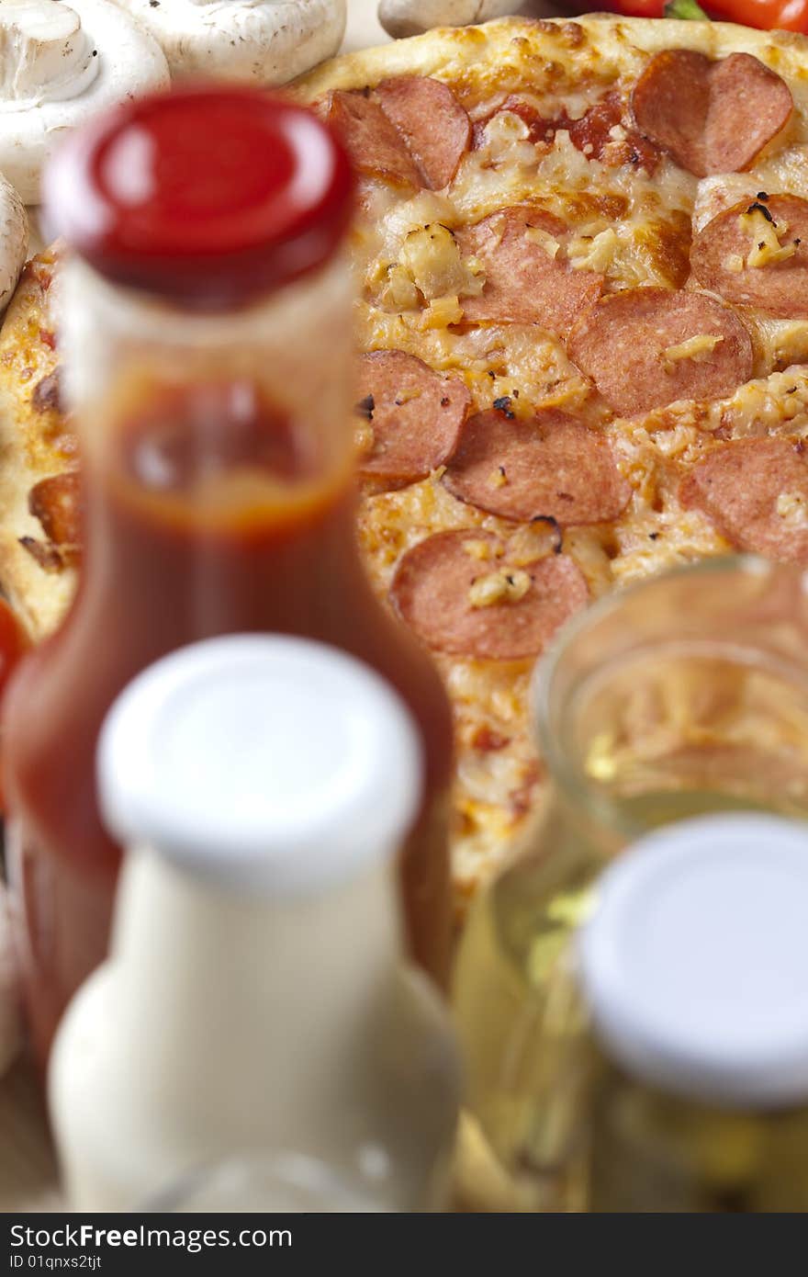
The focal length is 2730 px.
Is the salami slice at (485, 595) set back farther from the camera than the glass bottle neck at (212, 389)? True or false?
=> true
Give me the depth of the mayonnaise bottle at (252, 937).
=> approximately 368 mm
Can you tell how far the red bottle cap at (202, 193) is from the camera?
=> approximately 382 mm
I need to know: is the white bottle cap at (262, 762) over 200 mm from the camera? True or false?
=> true
Is the surface at (489, 318) nearer the camera than the surface at (314, 775) is? True or false?
=> false
